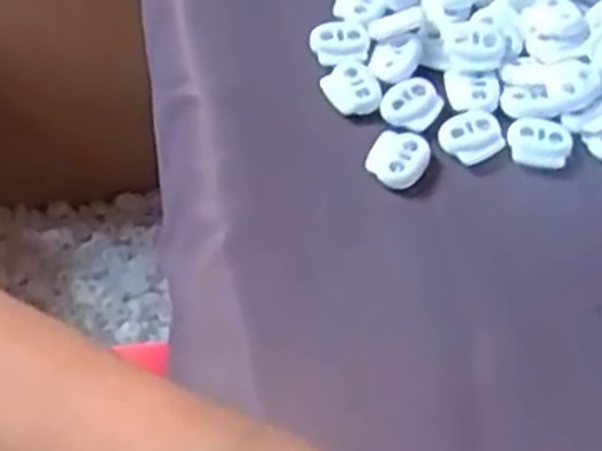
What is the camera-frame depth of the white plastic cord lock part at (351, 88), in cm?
34.6
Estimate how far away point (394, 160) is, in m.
0.329
